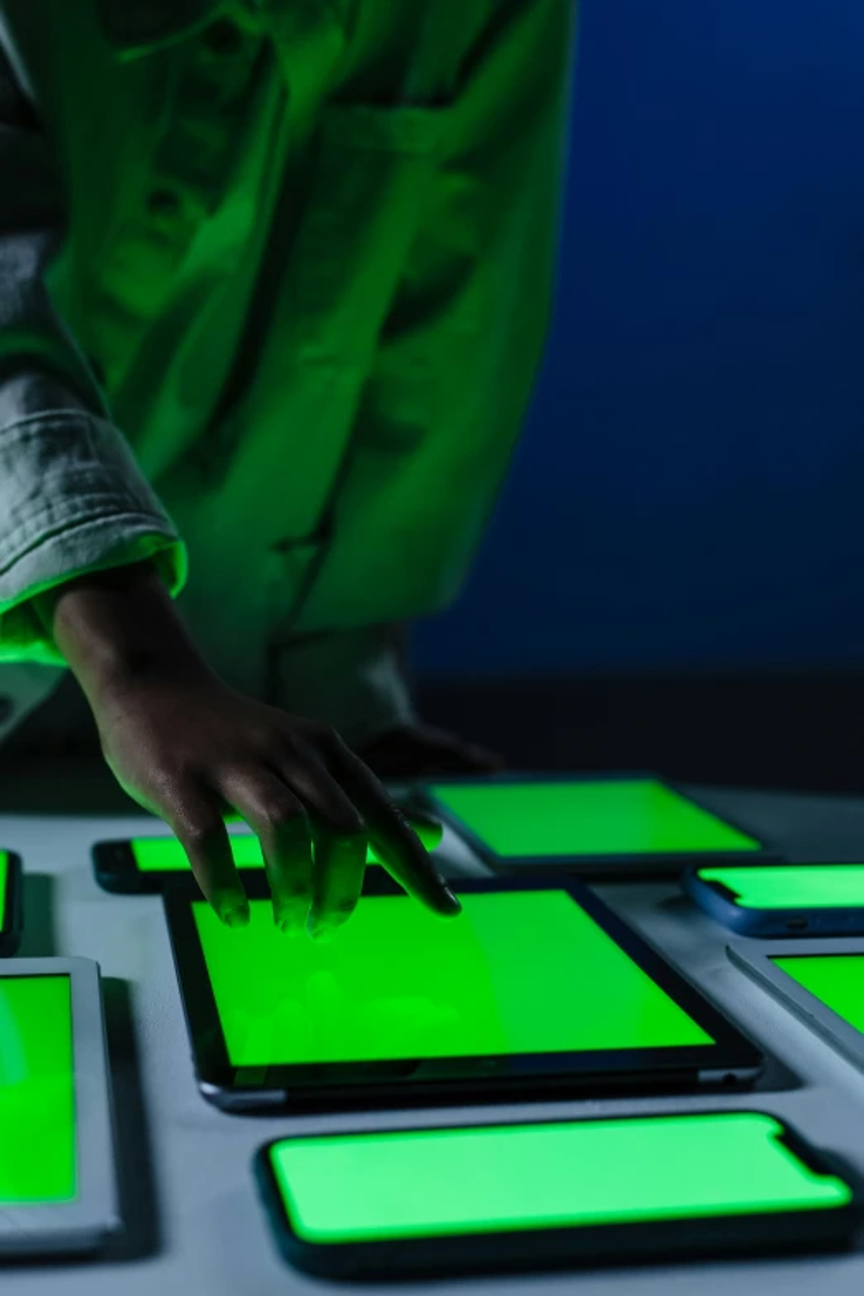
- Length of the smartphone with green screen seen at (553, 1195) (longest side) (mm)?
- It comes to about 150 mm.
